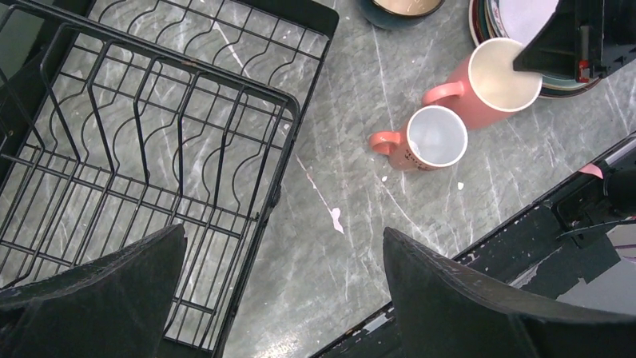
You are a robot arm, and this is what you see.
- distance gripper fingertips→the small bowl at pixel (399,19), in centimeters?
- Approx. 37.3 centimeters
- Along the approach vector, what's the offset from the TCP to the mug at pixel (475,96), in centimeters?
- Approx. 22.4 centimeters
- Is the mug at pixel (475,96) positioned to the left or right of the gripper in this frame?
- Right
